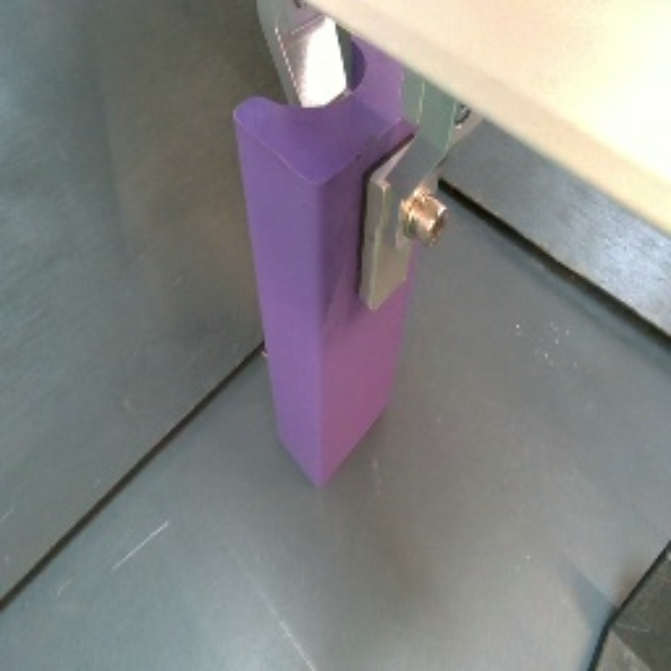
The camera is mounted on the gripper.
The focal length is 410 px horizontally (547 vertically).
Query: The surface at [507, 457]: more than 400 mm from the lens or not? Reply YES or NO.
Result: NO
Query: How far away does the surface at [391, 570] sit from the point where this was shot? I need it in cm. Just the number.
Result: 20.3
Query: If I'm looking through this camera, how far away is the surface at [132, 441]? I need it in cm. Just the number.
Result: 21.7
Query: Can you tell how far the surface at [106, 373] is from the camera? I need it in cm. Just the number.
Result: 21.0
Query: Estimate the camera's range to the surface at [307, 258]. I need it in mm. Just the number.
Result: 137
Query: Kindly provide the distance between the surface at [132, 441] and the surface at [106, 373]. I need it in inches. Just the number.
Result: 1.2
